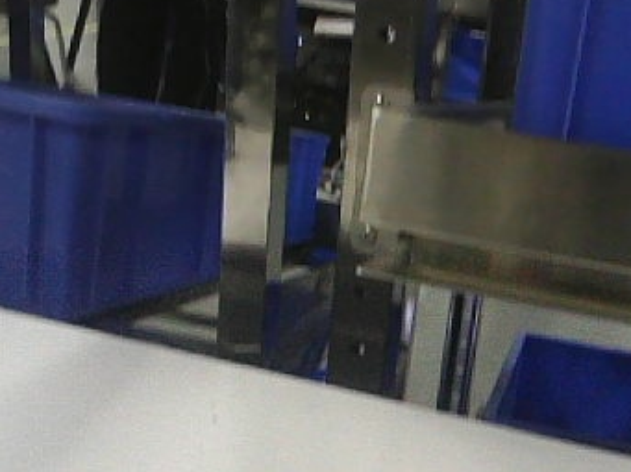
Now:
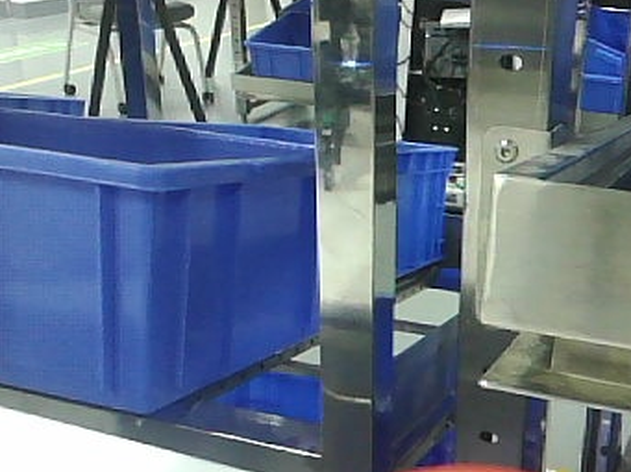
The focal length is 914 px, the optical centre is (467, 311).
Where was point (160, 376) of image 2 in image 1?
[76, 287]
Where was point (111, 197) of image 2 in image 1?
[43, 129]
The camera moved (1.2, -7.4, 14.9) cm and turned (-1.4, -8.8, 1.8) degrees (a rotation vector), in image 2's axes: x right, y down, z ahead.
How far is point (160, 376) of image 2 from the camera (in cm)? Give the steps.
In image 1: (76, 287)
Lens distortion: small
Without the rotation = (76, 287) rotated by (1.4, 8.8, -1.8) degrees = (232, 276)
Shift in y = 276 - 376 = -100 px
Pixels from centre = 276 - 311 = -35 px
Depth = (focal length * move down - pixels from centre * move ahead) / shift = (914 * (-7.4) - (-35) * 14.9) / (-100) = (-6763.6 - (-521.5)) / (-100) = -6242.1 / (-100) = 62.4 cm
